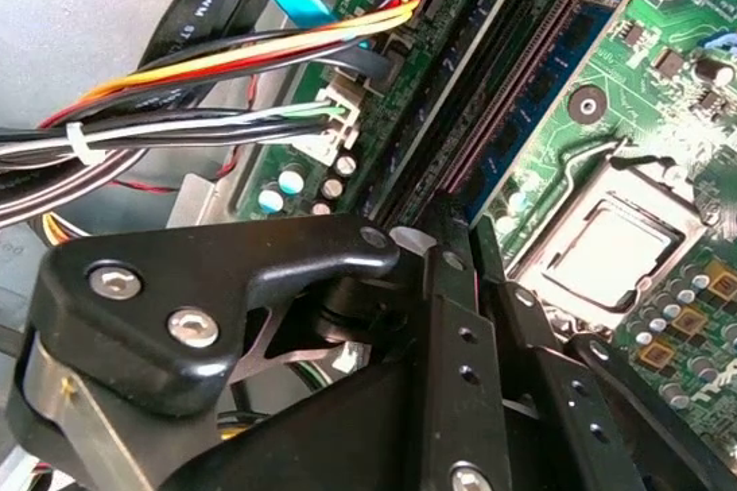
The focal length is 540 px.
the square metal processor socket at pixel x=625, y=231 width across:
2.2 inches
